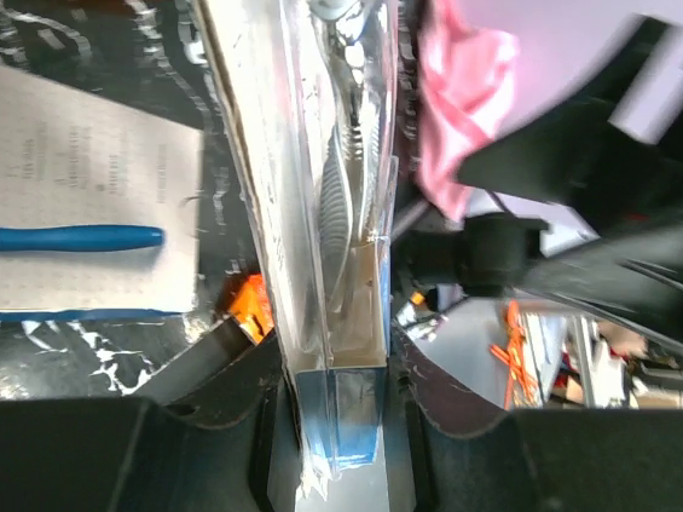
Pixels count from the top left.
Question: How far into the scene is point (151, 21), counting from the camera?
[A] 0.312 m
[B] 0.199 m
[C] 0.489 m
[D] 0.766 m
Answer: A

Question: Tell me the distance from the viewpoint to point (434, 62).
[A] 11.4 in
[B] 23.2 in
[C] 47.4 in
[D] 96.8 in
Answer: B

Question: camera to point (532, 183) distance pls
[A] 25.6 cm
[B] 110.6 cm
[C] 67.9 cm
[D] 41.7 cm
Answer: A

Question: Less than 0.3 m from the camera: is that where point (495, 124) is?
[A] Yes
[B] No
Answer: B

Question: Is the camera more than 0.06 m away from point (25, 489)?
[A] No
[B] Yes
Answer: A

